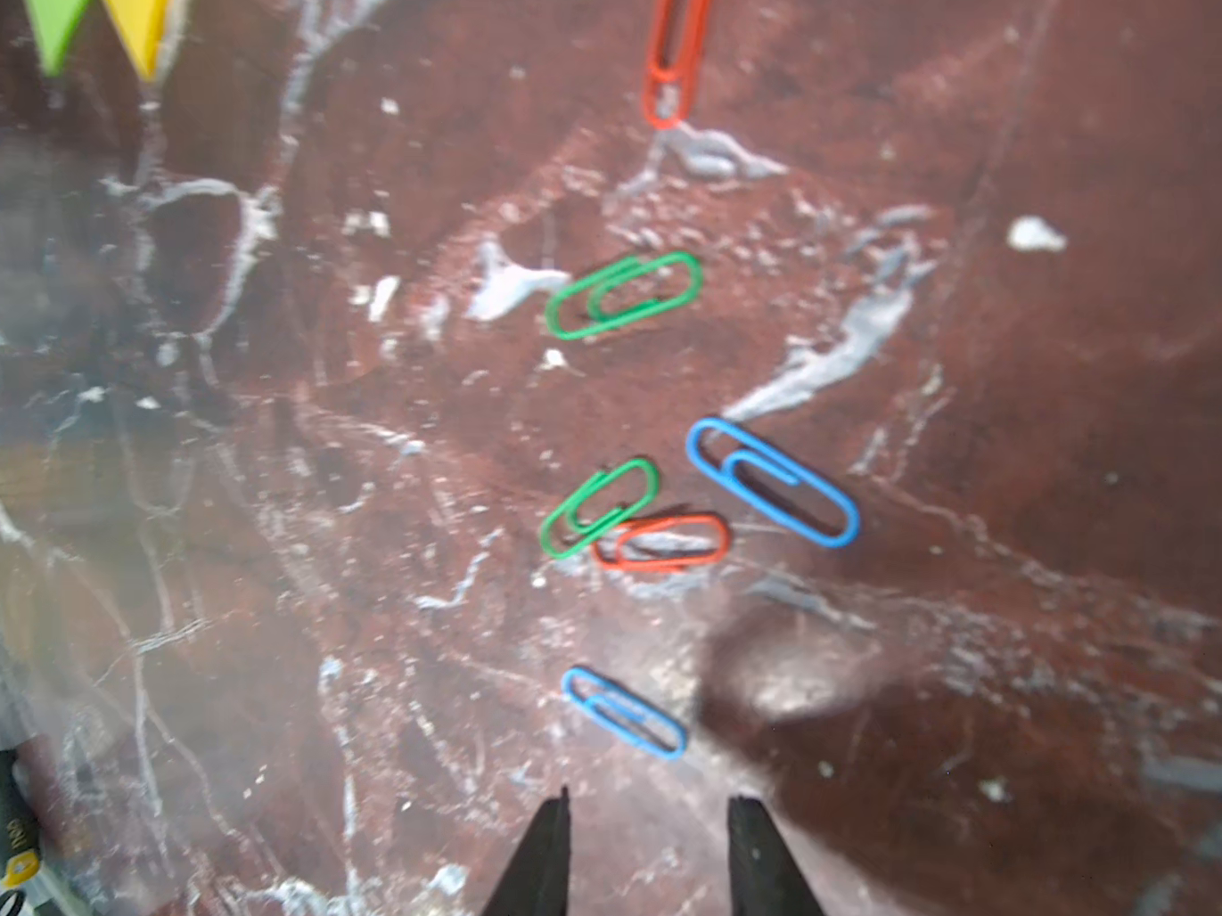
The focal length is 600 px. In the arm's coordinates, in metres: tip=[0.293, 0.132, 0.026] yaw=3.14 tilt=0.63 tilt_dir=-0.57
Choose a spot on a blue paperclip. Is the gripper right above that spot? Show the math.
Blue paperclip: at (624, 713)
Going straight down, the gripper lands at: (697, 774)
Offset right in the picture ≈ -0.016 m
Offset up in the picture ≈ 0.007 m
Picture right, in the arm's axes = (cos(yaw), sin(yaw)) = (cos(3.14), sin(3.14)) = (-1.000, 0.002)
Picture up, in the arm's axes = (-sin(yaw), cos(yaw)) = (-0.002, -1.000)
Move = offset right × picture right + offset up × picture up = -0.016 × (-1.000, 0.002) + 0.007 × (-0.002, -1.000) = (0.016, -0.007) m
Target = tip + move = (0.293, 0.132) + (0.016, -0.007) = (0.309, 0.125) m
Length of the move = √(0.016² + (-0.007)²) = 0.017 m
Lined up (within 0.02 m)? 0.017 < 0.02, so yes
